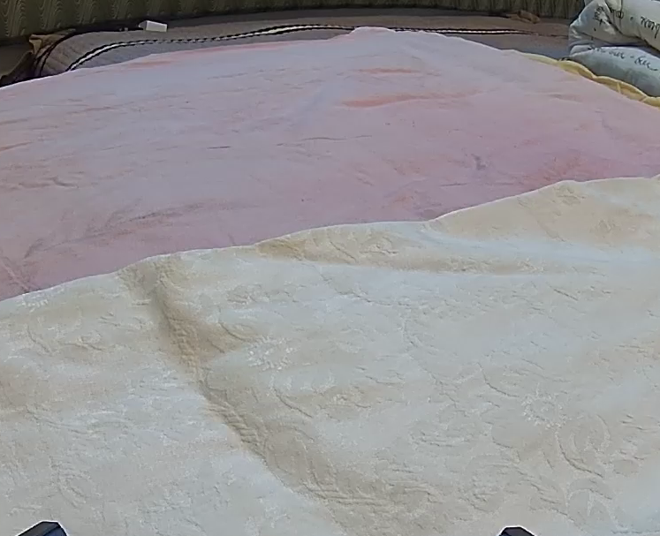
the spot at (x=434, y=21) or the spot at (x=372, y=336) nearer camera - The spot at (x=372, y=336)
camera proximity the spot at (x=394, y=316) vs the spot at (x=408, y=19) - The spot at (x=394, y=316)
the spot at (x=326, y=48) compared to the spot at (x=416, y=199), nearer - The spot at (x=416, y=199)
the spot at (x=177, y=311) distance to camera - 8.9 in
